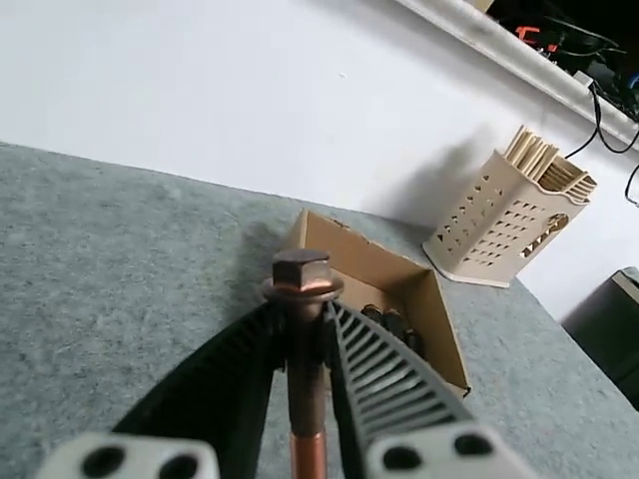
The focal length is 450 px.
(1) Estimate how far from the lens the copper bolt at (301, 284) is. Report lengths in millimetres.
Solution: ~118 millimetres
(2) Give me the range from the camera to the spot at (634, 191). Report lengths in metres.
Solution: ~0.819 metres
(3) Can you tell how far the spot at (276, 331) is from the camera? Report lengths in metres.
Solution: ~0.119 metres
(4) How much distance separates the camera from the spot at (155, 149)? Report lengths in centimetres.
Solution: ~42.7 centimetres
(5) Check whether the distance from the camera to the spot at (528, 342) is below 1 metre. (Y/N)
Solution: Y
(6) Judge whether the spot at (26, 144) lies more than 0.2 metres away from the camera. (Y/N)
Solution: Y
